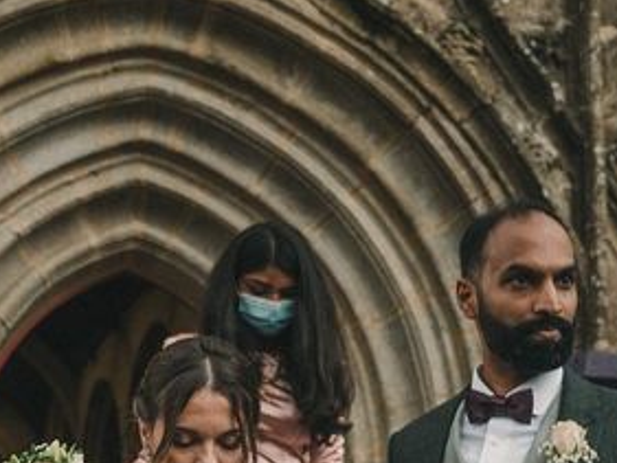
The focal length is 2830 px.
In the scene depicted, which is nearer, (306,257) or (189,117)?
(306,257)

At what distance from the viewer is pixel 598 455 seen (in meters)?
6.22

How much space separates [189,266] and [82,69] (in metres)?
1.13

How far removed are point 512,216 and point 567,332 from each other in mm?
288

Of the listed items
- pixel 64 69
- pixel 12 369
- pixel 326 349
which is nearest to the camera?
pixel 326 349

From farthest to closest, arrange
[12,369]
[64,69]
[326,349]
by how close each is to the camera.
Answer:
[12,369] → [64,69] → [326,349]

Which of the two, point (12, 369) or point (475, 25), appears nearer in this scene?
point (475, 25)

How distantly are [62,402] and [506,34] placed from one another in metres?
5.38

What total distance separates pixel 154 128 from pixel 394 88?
117 cm

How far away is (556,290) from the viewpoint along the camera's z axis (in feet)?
20.6

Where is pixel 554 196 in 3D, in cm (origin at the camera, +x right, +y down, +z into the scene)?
(114, -16, 1315)

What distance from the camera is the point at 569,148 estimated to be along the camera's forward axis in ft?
43.8

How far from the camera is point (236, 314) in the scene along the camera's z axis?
8073 millimetres

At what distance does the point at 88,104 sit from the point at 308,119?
1.04 meters

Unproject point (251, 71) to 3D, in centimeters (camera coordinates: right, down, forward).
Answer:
(-27, -76, 1334)

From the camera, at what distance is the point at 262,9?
515 inches

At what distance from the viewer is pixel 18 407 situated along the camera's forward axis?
19080 millimetres

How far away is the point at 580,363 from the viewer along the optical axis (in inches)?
484

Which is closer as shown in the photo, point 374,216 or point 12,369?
point 374,216

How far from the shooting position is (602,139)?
13.4m

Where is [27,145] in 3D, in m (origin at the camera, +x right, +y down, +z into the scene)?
(-1.31, -0.40, 13.21)

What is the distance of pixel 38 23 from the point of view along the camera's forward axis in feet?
42.6

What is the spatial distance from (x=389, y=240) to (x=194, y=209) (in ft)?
3.13
